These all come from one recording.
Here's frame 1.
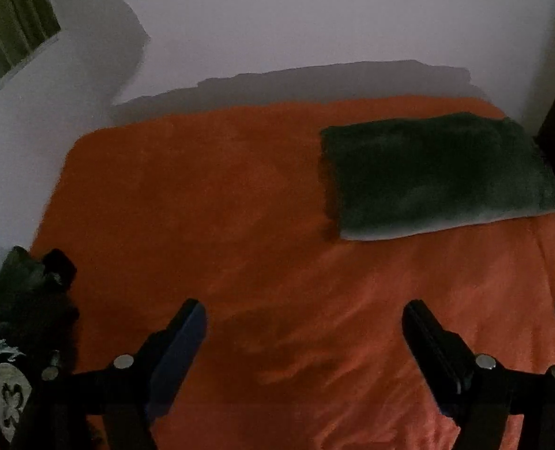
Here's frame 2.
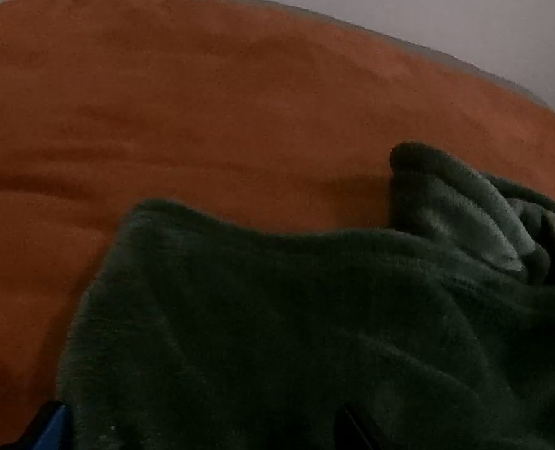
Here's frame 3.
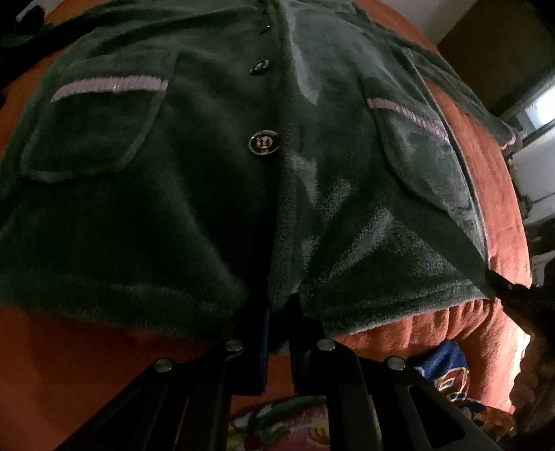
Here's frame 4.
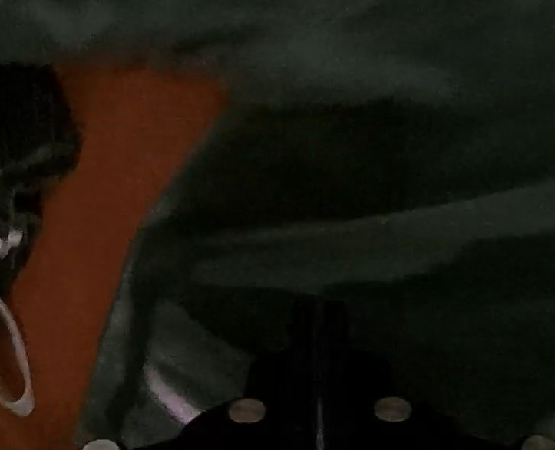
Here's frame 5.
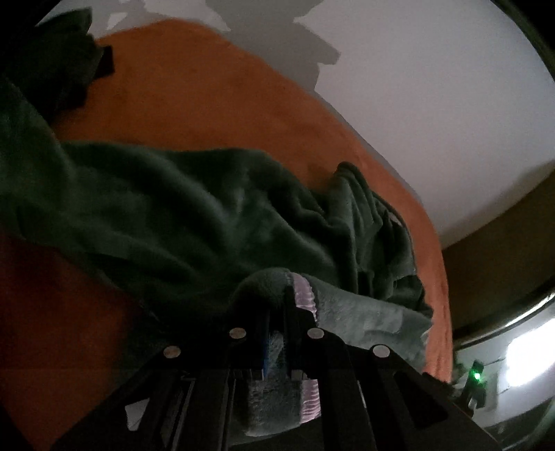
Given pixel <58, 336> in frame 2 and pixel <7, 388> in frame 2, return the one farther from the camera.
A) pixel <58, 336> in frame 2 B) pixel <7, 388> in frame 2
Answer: A
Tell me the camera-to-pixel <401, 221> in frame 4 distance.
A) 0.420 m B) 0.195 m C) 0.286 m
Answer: B
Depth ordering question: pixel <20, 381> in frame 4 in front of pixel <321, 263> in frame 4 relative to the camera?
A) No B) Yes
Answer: A
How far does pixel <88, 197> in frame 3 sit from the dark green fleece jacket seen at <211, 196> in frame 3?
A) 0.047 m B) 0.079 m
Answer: B
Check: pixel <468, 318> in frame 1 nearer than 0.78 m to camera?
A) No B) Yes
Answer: B
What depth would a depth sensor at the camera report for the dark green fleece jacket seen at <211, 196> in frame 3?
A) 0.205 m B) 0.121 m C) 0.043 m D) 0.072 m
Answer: B
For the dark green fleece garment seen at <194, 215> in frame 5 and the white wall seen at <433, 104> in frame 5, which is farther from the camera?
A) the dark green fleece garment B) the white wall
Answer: B
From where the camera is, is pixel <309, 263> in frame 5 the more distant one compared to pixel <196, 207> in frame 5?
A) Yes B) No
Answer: A
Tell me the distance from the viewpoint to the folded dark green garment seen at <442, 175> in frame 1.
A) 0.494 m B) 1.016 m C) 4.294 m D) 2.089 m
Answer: A
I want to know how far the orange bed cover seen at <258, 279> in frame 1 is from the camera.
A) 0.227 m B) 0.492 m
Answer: B
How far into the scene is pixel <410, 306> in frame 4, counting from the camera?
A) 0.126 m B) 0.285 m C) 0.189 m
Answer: C
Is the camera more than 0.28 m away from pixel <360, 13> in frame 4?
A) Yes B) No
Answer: B
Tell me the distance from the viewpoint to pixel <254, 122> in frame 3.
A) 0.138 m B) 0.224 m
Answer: A
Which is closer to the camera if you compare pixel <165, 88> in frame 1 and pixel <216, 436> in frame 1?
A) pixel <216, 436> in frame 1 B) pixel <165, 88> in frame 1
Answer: A
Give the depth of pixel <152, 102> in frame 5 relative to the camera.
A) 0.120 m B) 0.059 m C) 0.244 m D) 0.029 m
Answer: C
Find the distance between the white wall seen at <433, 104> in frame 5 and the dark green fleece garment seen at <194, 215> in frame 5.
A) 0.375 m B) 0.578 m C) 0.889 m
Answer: C
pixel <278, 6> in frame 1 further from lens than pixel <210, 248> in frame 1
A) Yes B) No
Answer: A
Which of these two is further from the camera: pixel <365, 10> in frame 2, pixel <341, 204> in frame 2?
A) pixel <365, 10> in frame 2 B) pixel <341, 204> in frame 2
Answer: A
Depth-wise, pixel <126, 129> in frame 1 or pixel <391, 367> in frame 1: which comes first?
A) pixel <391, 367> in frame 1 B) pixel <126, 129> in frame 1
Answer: A
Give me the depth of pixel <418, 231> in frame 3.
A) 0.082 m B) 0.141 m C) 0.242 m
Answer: B
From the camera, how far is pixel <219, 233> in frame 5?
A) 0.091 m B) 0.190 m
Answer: B
